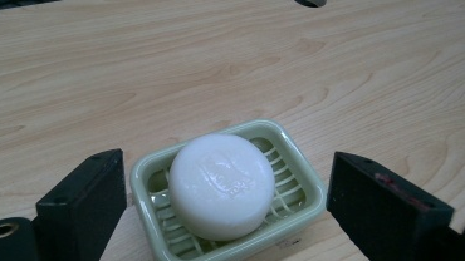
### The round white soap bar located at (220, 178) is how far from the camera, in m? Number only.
0.159

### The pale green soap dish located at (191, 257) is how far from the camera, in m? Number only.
0.163

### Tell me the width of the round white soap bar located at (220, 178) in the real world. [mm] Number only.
60

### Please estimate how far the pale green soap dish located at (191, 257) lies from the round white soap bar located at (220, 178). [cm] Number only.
5.1

